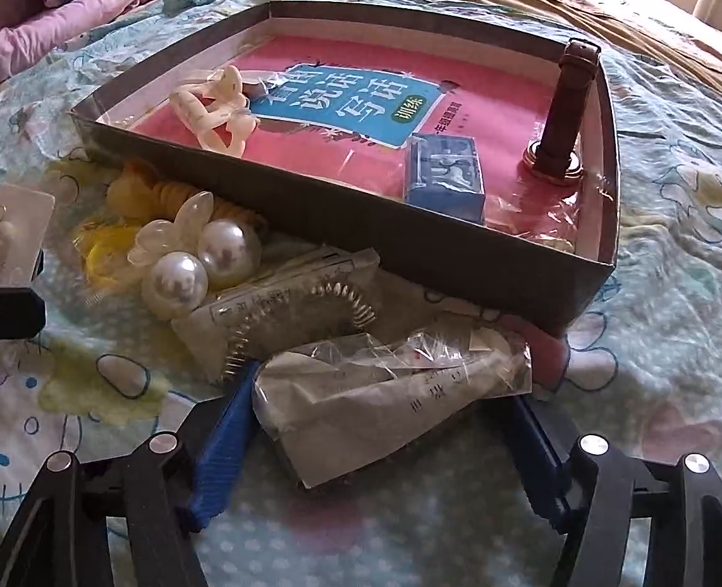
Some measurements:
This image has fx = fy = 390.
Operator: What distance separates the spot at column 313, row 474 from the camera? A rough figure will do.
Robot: 97 millimetres
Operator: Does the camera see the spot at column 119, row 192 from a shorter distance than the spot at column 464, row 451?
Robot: no
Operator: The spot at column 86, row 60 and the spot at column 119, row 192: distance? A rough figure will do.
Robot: 463 millimetres
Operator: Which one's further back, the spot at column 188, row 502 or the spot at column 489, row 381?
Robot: the spot at column 489, row 381
